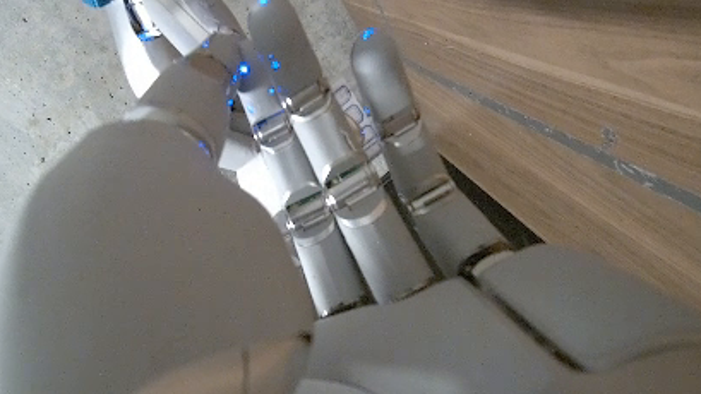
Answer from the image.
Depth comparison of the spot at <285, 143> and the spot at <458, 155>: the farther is the spot at <458, 155>.
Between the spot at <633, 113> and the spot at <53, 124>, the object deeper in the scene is the spot at <53, 124>.
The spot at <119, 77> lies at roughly 747 millimeters from the camera.
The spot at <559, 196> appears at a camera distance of 501 millimeters.
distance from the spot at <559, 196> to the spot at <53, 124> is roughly 924 millimeters
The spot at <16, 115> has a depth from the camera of 706 millimeters.
